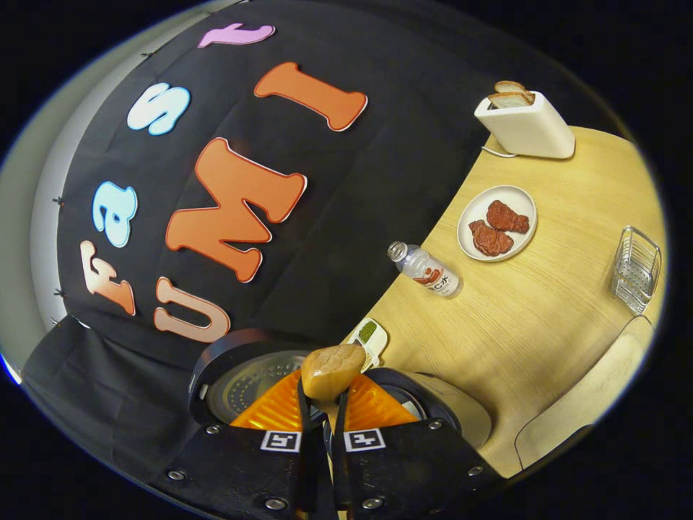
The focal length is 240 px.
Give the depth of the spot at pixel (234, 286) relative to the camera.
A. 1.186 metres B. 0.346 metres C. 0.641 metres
C
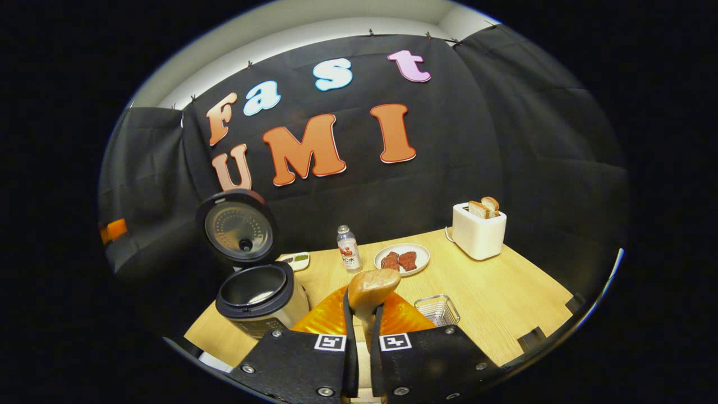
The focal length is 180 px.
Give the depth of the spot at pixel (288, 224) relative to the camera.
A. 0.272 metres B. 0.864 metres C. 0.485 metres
B
